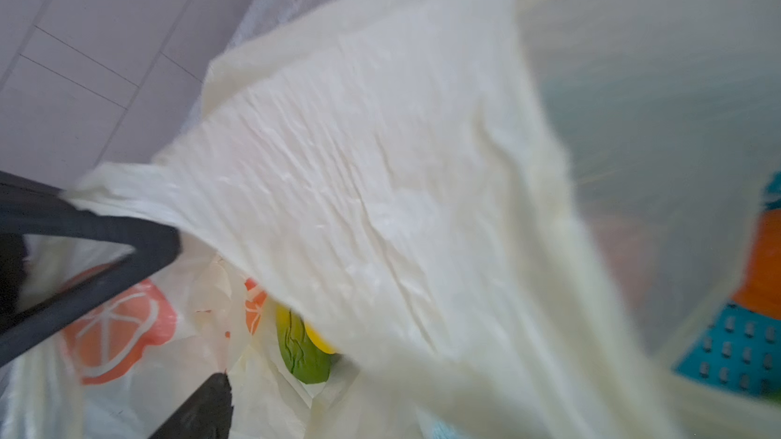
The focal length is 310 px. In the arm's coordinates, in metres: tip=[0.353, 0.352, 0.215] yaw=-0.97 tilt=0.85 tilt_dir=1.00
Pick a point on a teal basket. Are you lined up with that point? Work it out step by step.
Teal basket: pixel (731, 351)
Spot straight below the gripper: (459, 339)
Offset right in the picture ≈ 0.167 m
Offset up in the picture ≈ -0.003 m
Picture right, in the arm's axes = (cos(yaw), sin(yaw)) = (cos(-0.97), sin(-0.97)) = (0.565, -0.825)
Picture up, in the arm's axes = (-sin(yaw), cos(yaw)) = (0.825, 0.565)
Move = offset right × picture right + offset up × picture up = 0.167 × (0.565, -0.825) + (-0.003) × (0.825, 0.565) = (0.092, -0.139) m
New position = tip + move = (0.353, 0.352) + (0.092, -0.139) = (0.445, 0.213) m
Distance to move = √(0.092² + (-0.139)²) = 0.167 m
Lined up (within 0.02 m)? 0.167 ≥ 0.02, so no
